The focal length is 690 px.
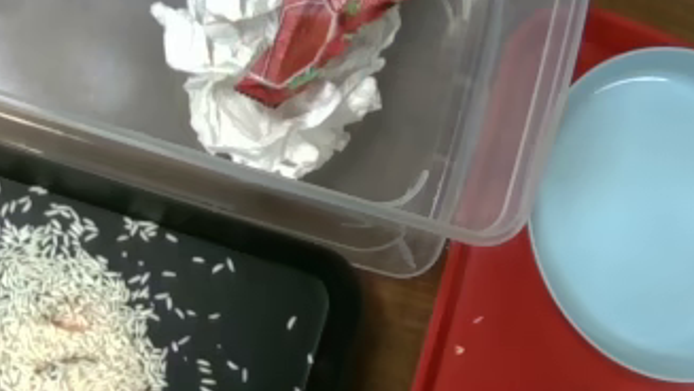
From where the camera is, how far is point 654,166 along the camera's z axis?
1.286 feet

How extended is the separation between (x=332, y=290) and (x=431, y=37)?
14.9 centimetres

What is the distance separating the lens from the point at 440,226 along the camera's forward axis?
26.6 cm

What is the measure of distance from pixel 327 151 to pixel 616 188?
0.172 m

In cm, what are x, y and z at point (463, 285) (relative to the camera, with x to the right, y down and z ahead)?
(6.2, 4.8, 36.2)

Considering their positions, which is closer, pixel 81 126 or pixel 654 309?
pixel 81 126

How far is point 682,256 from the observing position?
0.386 metres

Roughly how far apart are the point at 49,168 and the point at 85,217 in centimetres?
2.8

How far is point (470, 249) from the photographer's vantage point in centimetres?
36.6

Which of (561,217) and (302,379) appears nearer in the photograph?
(302,379)

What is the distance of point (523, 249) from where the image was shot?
1.220 ft

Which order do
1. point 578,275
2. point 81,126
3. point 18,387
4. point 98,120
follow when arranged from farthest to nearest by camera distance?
point 578,275
point 98,120
point 18,387
point 81,126

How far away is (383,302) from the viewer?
356 millimetres

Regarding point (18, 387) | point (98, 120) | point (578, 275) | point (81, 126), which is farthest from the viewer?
point (578, 275)

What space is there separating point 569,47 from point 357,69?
10.0 cm

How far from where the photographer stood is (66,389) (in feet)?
1.052

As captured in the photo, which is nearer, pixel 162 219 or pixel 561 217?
pixel 162 219

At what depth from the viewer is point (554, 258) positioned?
372mm

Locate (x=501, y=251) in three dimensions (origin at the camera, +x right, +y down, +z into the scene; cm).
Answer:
(8.4, 3.1, 37.0)

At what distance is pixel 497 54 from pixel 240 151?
153 millimetres

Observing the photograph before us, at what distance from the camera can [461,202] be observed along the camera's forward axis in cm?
34.9

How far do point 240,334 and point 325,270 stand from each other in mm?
52

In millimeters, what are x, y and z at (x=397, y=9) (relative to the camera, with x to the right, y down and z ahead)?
(27, -96, 361)
